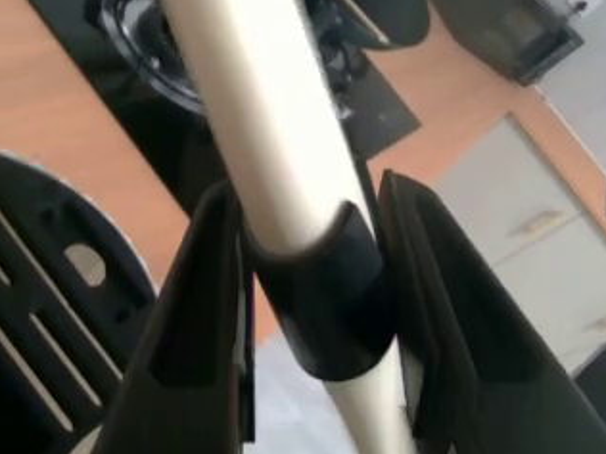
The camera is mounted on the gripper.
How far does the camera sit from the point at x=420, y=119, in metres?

1.153 m

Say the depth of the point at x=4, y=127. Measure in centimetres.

49.5 cm

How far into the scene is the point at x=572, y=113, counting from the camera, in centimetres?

196.1 cm

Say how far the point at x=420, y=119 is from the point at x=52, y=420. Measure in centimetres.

103.9 cm

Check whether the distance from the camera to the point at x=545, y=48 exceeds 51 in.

yes

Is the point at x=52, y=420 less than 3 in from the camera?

no

